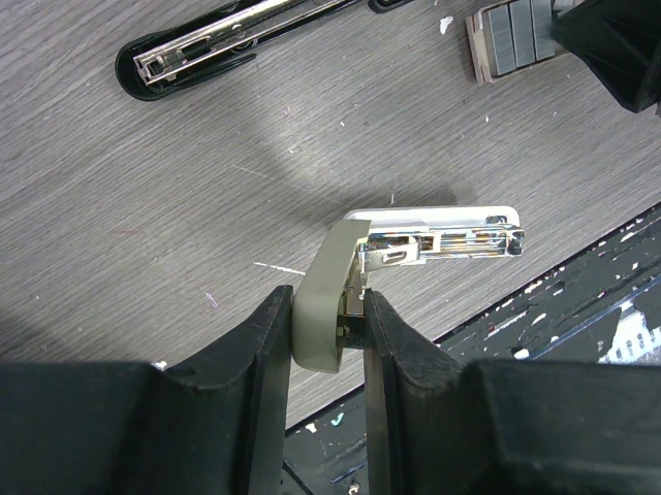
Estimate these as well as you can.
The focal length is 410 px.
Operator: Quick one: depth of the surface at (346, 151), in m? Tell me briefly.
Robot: The z-distance from the camera to the surface at (346, 151) is 0.248 meters.
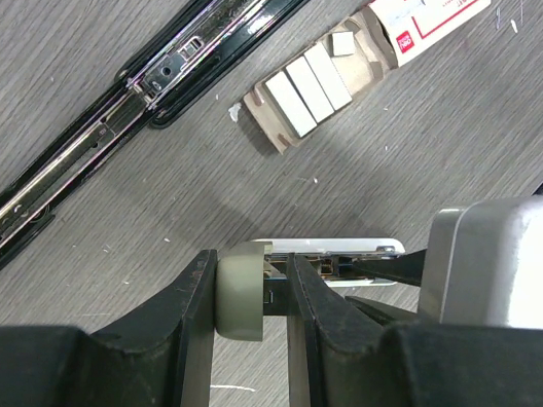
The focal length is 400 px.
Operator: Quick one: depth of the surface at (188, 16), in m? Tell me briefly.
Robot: The z-distance from the camera to the surface at (188, 16) is 0.192 meters.
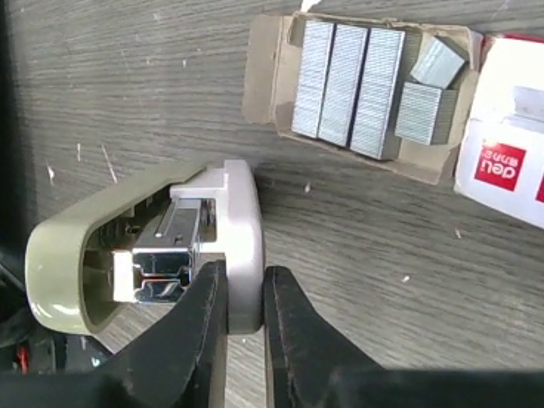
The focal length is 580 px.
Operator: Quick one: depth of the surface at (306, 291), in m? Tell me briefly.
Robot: The z-distance from the camera to the surface at (306, 291) is 0.211 meters.
